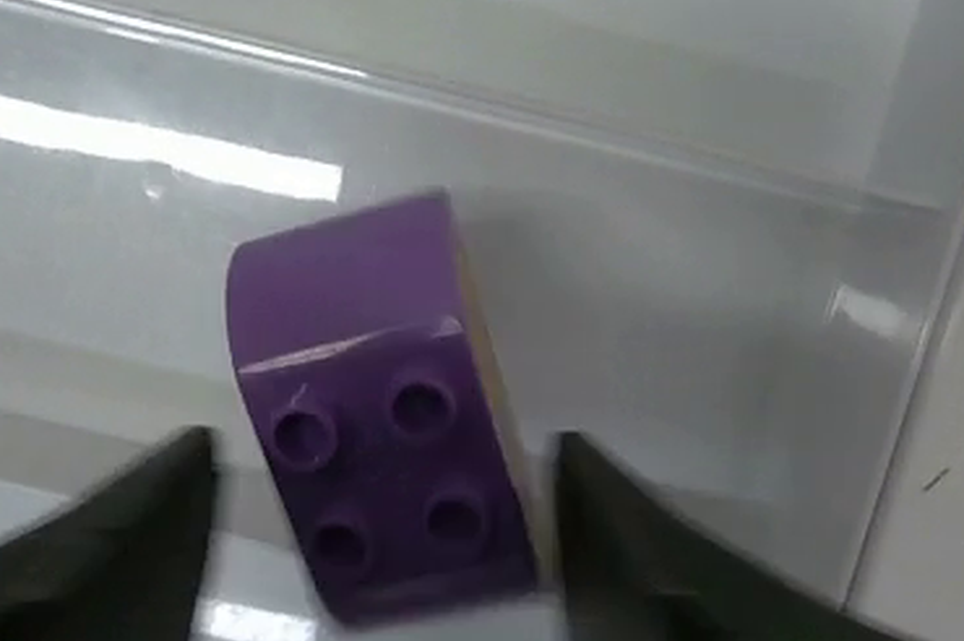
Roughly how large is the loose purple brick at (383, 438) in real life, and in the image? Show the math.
True span ≈ 5.6 cm
Edge pixels: (323, 222), (432, 614)
Span in pixels = √((432 − 323)² + (614 − 222)²) = 407 px
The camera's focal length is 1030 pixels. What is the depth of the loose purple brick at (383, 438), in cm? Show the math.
Distance = focal length × true span ÷ span in pixels = 1030 × 5.6 ÷ 407 = 14.2 cm
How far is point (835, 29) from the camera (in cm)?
18.6
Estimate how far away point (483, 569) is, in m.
0.140
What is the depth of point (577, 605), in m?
0.126
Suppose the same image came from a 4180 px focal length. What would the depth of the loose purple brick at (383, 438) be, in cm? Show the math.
Distance = focal length × true span ÷ span in pixels = 4180 × 5.6 ÷ 407 = 57.5 cm
